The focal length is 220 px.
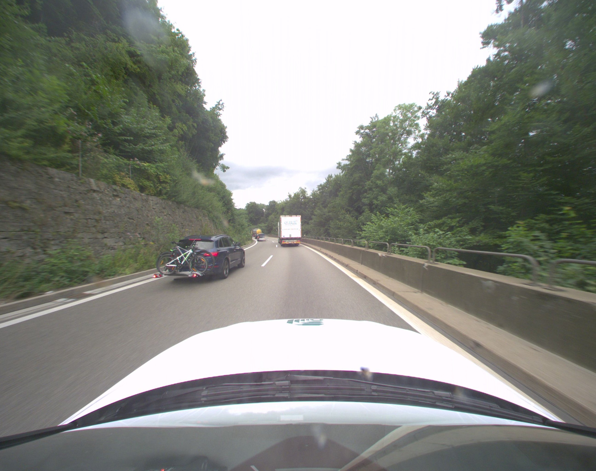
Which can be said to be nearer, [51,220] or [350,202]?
[51,220]

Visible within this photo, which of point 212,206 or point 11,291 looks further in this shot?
point 212,206

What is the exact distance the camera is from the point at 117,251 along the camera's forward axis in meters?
8.36

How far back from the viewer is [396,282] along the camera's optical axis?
6.41 meters

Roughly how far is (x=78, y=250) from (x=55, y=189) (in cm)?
243

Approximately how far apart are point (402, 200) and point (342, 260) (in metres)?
20.0

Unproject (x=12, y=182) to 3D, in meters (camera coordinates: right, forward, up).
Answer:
(-8.15, 6.29, 1.44)

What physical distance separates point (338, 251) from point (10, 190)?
14447 millimetres

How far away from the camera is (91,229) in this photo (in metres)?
8.25

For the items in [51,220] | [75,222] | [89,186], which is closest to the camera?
[51,220]

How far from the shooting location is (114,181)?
35.1ft

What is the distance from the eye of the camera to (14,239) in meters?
5.91

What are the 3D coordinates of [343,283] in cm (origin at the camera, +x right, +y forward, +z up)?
(128, 686, -150)

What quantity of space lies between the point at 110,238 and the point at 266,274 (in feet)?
21.4

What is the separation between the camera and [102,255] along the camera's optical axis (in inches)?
331

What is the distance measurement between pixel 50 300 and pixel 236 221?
28965mm

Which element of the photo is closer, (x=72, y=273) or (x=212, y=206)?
(x=72, y=273)

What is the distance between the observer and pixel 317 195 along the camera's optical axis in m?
79.4

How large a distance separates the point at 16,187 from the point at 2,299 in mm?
3303

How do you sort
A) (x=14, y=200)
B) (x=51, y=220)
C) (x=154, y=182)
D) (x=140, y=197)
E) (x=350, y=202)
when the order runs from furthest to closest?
1. (x=350, y=202)
2. (x=154, y=182)
3. (x=140, y=197)
4. (x=51, y=220)
5. (x=14, y=200)

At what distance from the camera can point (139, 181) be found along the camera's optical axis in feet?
39.9

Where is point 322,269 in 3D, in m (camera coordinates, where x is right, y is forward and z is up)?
(0.89, 9.51, -1.50)

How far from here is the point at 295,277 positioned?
7999 mm
